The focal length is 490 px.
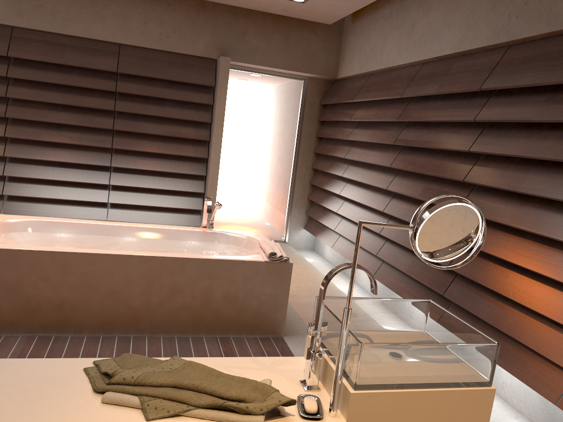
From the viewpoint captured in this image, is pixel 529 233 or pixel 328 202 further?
pixel 328 202

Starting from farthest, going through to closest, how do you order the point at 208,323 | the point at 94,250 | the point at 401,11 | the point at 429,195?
the point at 401,11 > the point at 429,195 > the point at 208,323 > the point at 94,250

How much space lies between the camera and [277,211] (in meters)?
5.93

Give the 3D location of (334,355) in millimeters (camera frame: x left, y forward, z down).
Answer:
(-145, 1335, 397)

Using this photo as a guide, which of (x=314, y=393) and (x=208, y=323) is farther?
(x=208, y=323)

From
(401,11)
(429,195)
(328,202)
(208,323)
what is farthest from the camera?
(328,202)

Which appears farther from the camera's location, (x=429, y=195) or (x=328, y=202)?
(x=328, y=202)

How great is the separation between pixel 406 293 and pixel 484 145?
128 cm

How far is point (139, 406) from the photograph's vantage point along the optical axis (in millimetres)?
1147

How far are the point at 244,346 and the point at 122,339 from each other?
2.35 ft

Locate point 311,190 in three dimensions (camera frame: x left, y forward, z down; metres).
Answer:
(-0.37, 5.96, -0.25)

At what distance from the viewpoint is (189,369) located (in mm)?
1312

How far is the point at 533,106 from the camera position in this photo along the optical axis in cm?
262

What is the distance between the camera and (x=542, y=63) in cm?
261

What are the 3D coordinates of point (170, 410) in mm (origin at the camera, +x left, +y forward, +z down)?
(260, 1140, 466)

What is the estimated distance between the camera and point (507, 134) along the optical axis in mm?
2822

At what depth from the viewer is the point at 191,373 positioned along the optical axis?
129 cm

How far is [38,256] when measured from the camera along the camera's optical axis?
2.70 metres

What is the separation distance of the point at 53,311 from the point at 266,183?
133 inches

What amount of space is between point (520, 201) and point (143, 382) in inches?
89.8

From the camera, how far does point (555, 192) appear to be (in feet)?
7.87

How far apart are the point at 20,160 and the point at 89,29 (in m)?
1.47

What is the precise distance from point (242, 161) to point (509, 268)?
3551mm
